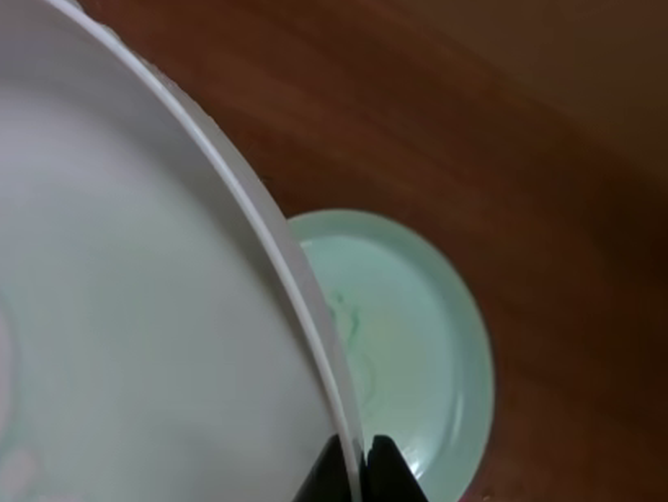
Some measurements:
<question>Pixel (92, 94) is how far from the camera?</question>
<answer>around 10.4 centimeters</answer>
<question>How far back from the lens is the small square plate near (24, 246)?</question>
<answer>not visible</answer>
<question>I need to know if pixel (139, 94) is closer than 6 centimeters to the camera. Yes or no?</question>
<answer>no</answer>
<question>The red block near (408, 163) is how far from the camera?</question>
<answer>no red block in view</answer>
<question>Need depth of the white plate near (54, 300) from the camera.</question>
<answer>around 12.5 centimeters</answer>
